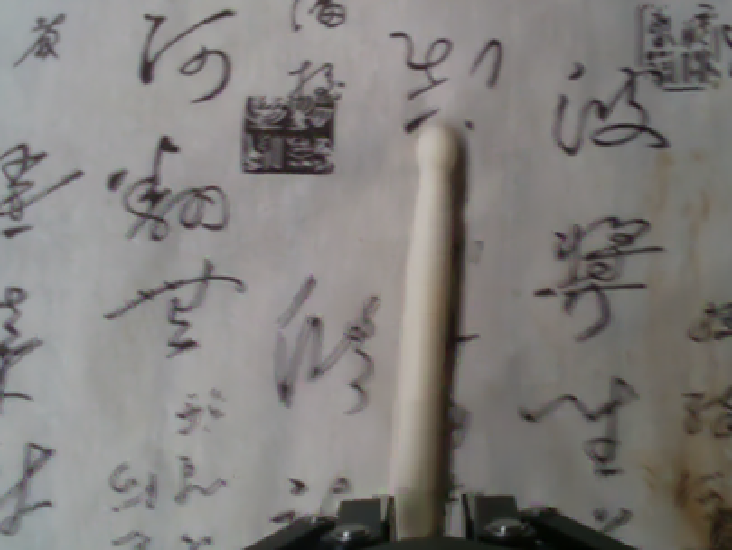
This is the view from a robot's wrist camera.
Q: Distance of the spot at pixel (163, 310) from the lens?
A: 11.3 inches
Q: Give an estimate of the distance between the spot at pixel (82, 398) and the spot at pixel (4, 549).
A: 2.2 inches
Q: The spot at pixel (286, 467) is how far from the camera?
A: 11.1 inches
